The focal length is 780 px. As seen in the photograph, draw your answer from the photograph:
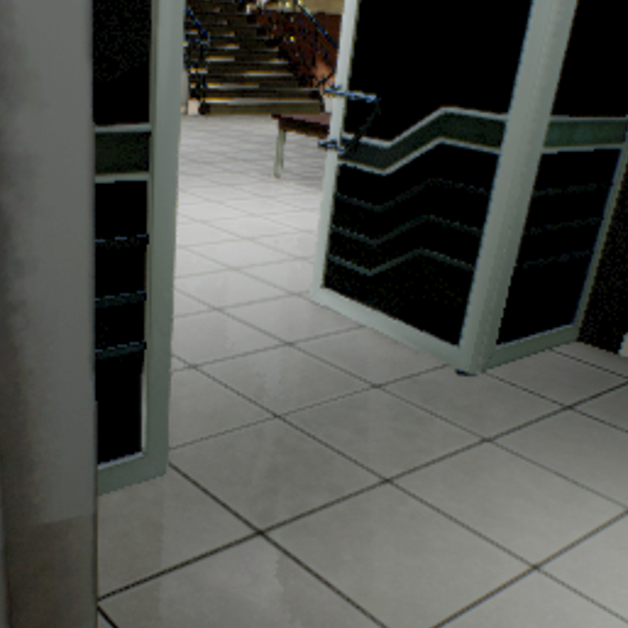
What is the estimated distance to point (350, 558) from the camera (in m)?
1.95

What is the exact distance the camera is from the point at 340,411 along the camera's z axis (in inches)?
109

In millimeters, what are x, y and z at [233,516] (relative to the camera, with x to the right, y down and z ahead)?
(-223, 558, 2054)

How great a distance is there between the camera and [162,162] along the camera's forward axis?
192 centimetres

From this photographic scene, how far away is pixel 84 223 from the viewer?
82 cm

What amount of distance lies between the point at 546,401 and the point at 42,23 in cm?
265

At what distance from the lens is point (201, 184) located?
21.7 feet

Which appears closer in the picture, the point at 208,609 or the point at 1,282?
the point at 1,282

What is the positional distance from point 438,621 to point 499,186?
5.69ft

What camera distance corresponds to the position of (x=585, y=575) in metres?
2.01

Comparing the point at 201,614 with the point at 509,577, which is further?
the point at 509,577

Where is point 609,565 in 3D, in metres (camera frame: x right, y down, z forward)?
(0.76, 0.67, 2.07)

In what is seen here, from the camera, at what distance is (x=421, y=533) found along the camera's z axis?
209 cm

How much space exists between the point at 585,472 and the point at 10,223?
2.21m

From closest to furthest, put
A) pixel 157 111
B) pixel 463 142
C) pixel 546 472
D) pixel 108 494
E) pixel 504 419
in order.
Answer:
pixel 157 111 → pixel 108 494 → pixel 546 472 → pixel 504 419 → pixel 463 142

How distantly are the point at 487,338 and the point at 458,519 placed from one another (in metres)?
1.17

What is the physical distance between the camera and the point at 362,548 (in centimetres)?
199

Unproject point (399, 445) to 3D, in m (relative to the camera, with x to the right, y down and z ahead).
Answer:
(0.27, 0.45, 2.57)

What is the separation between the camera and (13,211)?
0.76 meters

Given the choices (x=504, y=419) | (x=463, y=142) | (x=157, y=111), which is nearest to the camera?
(x=157, y=111)

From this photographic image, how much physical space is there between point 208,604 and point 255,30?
13606 mm

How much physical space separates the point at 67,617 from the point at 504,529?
1.50m
